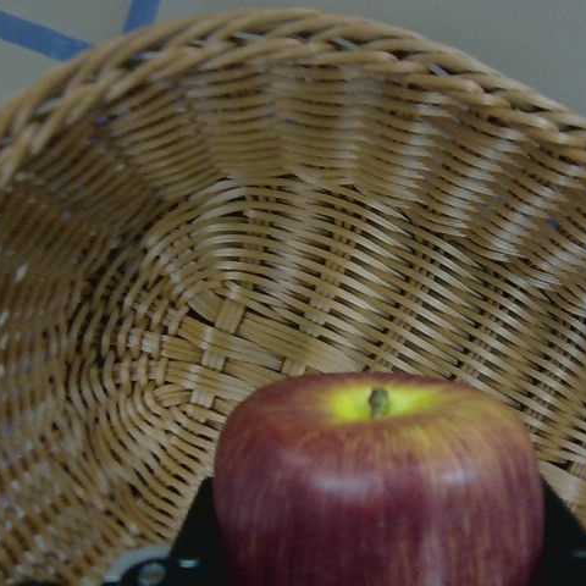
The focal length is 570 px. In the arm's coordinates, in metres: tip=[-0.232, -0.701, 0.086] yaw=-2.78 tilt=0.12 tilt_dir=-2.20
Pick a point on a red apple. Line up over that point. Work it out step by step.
Red apple: pixel (366, 479)
Going straight down, the gripper lands at: (369, 497)
Error right in the image ≈ -0.006 m
Error up in the image ≈ 0.020 m
Image right, in the arm's axes = (cos(yaw), sin(yaw)) = (cos(-2.78), sin(-2.78)) = (-0.935, -0.354)
Image up, in the arm's axes = (-sin(yaw), cos(yaw)) = (0.354, -0.935)
Move = error right * image right + error up * image up = -0.006 * (-0.935, -0.354) + 0.020 * (0.354, -0.935) = (0.013, -0.017) m
New position = tip + move = (-0.232, -0.701) + (0.013, -0.017) = (-0.219, -0.718) m
Distance to move = sqrt(0.013^2 + (-0.017)^2) = 0.021 m
Lined up already (within 0.02 m)? 0.021 >= 0.02, so no
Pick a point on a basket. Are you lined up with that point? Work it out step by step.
Basket: pixel (233, 202)
Going straight down, the gripper lands at: (369, 497)
Error right in the image ≈ -0.039 m
Error up in the image ≈ 0.092 m
Image right, in the arm's axes = (cos(yaw), sin(yaw)) = (cos(-2.78), sin(-2.78)) = (-0.935, -0.354)
Image up, in the arm's axes = (-sin(yaw), cos(yaw)) = (0.354, -0.935)
Move = error right * image right + error up * image up = -0.039 * (-0.935, -0.354) + 0.092 * (0.354, -0.935) = (0.069, -0.072) m
New position = tip + move = (-0.232, -0.701) + (0.069, -0.072) = (-0.163, -0.773) m
Distance to move = sqrt(0.069^2 + (-0.072)^2) = 0.100 m
Lined up (within 0.02 m)? 0.100 >= 0.02, so no
